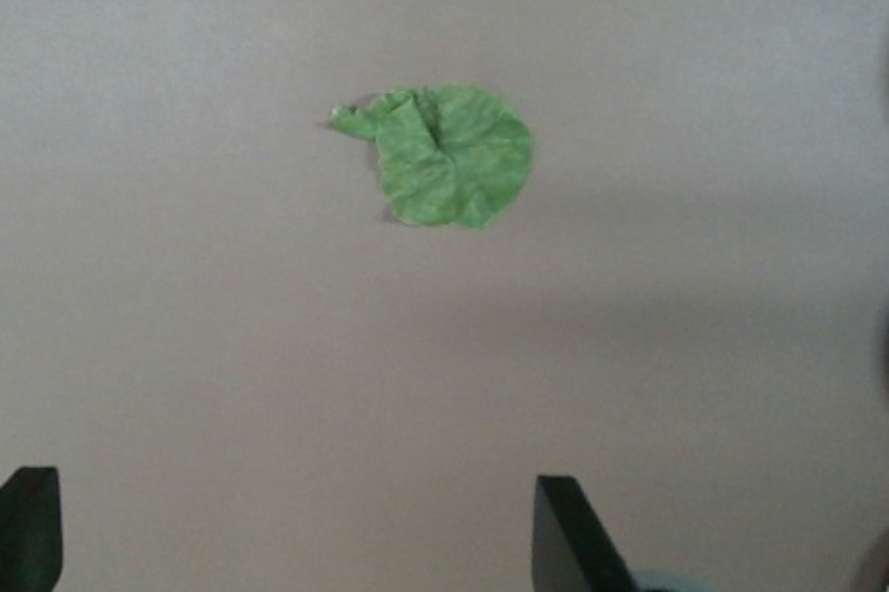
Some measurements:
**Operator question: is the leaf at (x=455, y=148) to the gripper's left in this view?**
no

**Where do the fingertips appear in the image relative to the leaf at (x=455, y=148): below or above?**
below

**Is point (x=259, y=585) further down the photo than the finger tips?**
yes

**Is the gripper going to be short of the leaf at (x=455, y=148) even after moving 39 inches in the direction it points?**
no

